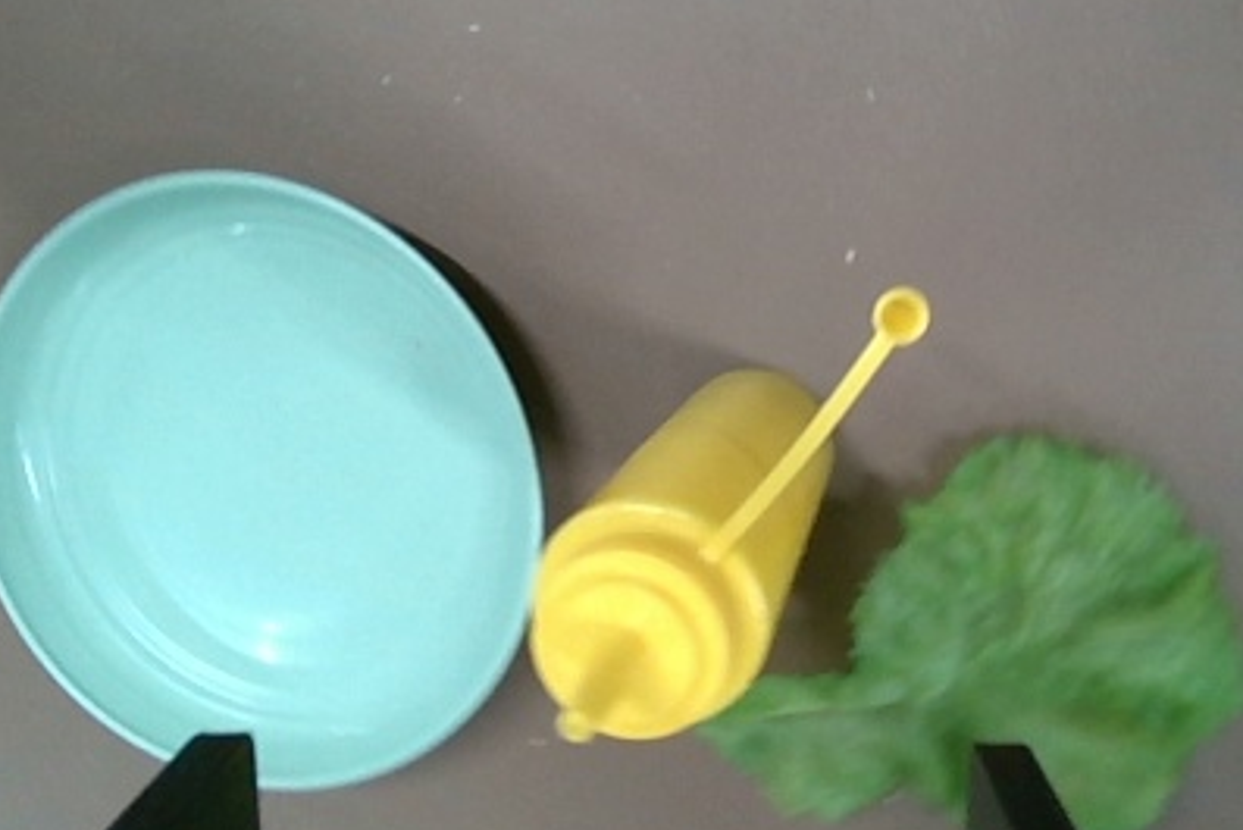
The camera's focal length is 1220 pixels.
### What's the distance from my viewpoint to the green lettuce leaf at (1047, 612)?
34 cm, roughly.

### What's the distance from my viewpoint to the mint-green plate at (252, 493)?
39 cm, roughly.

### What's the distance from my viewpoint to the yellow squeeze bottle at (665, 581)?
22 cm, roughly.

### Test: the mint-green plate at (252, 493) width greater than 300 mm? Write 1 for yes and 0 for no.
0

